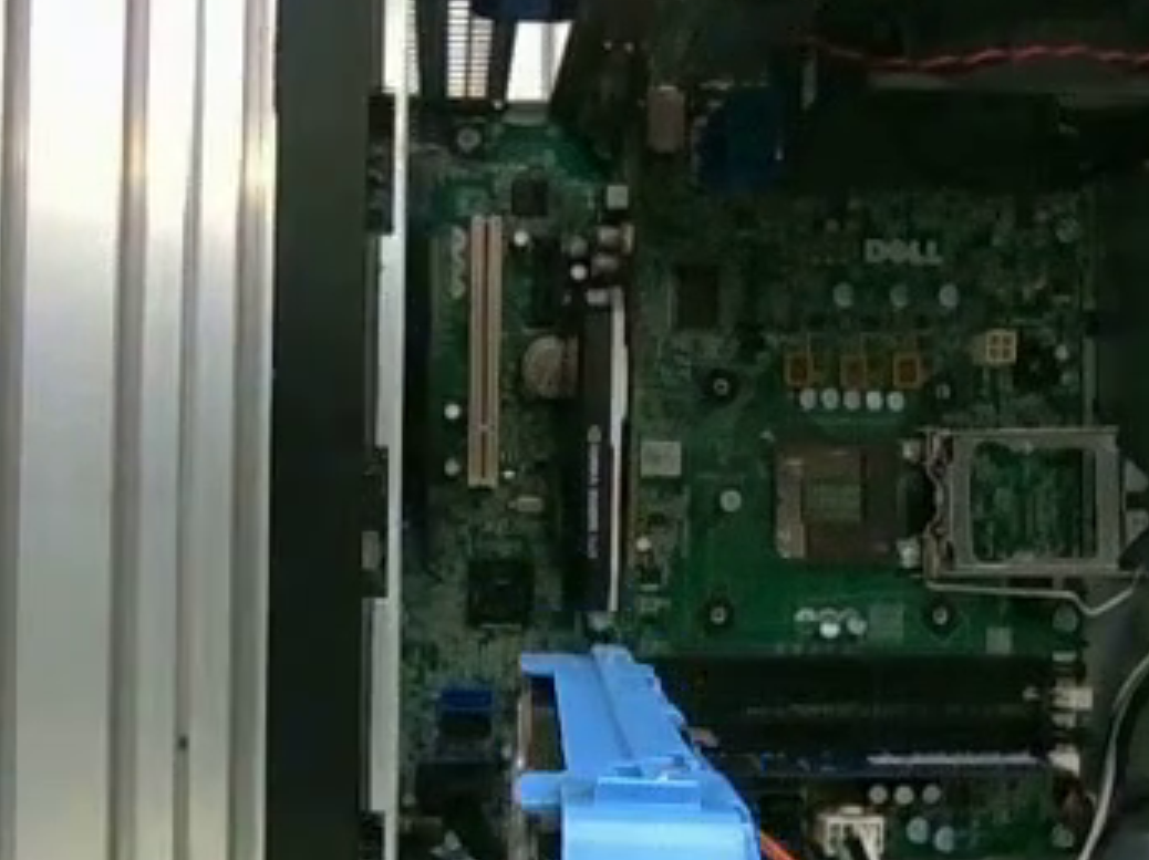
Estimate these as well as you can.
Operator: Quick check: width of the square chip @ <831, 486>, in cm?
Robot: around 4.0 centimetres
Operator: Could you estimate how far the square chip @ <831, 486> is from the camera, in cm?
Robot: around 43.3 centimetres
